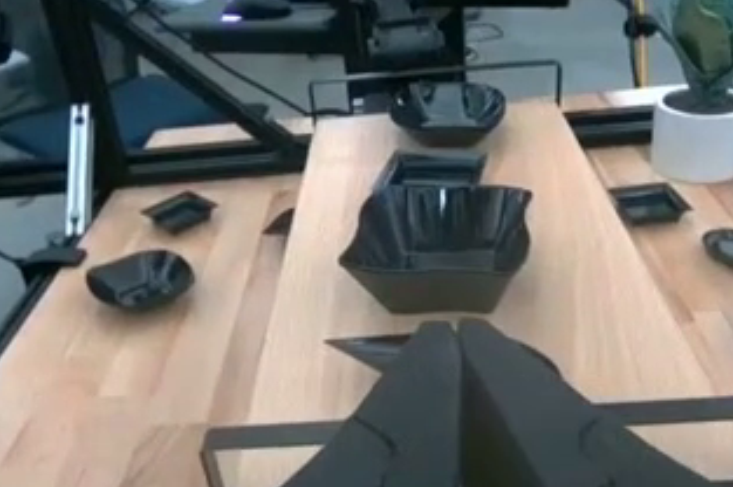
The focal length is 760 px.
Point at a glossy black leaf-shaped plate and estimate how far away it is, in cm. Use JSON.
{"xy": [425, 221], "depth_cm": 40.4}
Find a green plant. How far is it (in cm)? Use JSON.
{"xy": [715, 15], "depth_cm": 69.6}
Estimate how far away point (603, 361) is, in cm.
33.7
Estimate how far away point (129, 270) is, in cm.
68.5
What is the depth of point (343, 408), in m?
0.321
